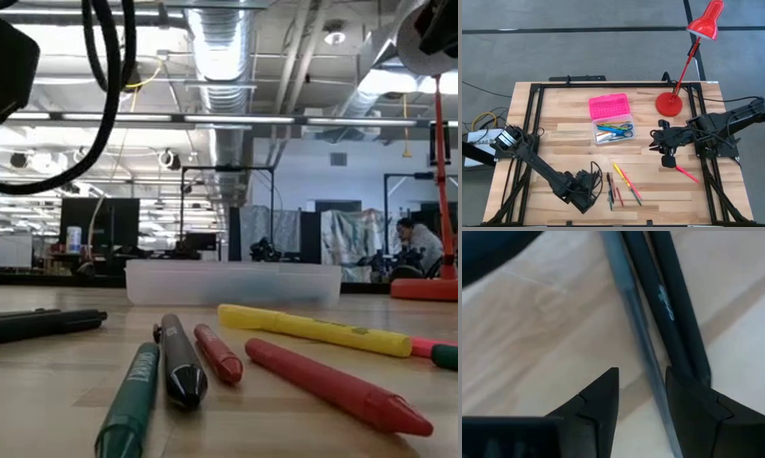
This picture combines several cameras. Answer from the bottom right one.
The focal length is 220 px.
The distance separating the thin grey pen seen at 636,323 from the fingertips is 28 mm.
